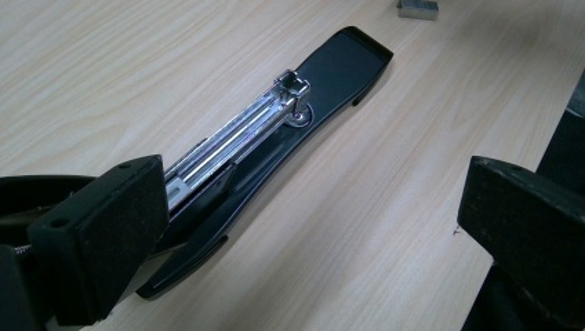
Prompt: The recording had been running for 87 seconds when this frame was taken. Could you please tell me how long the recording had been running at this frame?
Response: 87 seconds

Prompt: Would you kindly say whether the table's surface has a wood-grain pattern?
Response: Yes, it does

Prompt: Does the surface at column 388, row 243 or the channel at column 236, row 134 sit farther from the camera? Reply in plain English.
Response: The surface at column 388, row 243, by depth.

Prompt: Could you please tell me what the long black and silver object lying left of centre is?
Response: An open stapler

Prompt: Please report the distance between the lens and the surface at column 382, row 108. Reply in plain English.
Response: 22.5 centimetres.

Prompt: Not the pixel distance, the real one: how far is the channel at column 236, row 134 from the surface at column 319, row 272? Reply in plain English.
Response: Roughly 9.2 centimetres.

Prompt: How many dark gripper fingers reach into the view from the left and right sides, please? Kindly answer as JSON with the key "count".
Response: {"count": 2}

